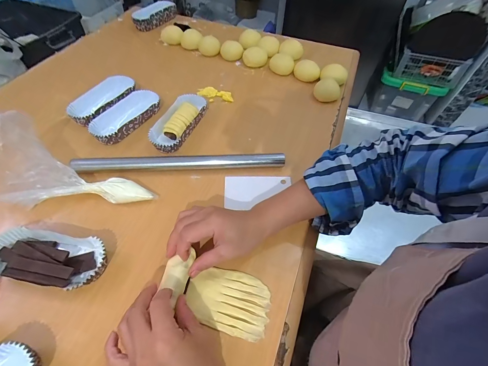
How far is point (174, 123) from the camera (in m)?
0.457
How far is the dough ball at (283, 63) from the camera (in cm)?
60.9
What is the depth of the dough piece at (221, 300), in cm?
31.2
